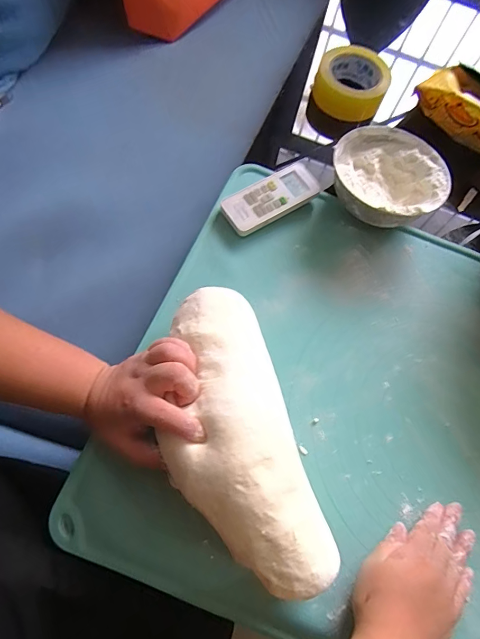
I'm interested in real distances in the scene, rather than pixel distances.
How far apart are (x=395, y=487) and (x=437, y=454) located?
62 millimetres

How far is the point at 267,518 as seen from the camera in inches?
11.14

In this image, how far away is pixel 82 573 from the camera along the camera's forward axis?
1.115 feet

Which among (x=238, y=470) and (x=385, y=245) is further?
(x=385, y=245)

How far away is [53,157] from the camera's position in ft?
1.919

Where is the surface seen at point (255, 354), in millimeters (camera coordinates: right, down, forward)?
(15, 34, 369)

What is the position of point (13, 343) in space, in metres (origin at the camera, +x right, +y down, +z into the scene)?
(-0.192, 0.020, 0.326)

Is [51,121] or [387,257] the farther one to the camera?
[51,121]

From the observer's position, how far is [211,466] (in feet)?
0.965

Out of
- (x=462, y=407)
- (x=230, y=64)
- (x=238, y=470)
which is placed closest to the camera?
(x=238, y=470)

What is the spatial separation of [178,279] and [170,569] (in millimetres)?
295

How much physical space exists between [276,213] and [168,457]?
12.71 inches

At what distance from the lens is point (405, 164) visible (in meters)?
0.513

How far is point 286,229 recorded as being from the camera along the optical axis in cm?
49.6

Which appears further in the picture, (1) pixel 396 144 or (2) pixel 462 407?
(1) pixel 396 144

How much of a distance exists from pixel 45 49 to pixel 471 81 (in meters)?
0.677

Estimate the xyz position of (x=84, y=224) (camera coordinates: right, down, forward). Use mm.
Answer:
(-218, -134, 540)

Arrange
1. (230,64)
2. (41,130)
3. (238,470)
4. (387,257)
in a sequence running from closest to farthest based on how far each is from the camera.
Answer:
(238,470)
(387,257)
(41,130)
(230,64)

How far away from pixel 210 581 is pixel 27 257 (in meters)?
0.440

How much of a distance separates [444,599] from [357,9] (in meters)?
1.273

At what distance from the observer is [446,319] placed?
0.476m

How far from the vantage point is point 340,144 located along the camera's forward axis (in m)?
0.496

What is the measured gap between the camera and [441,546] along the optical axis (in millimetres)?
356
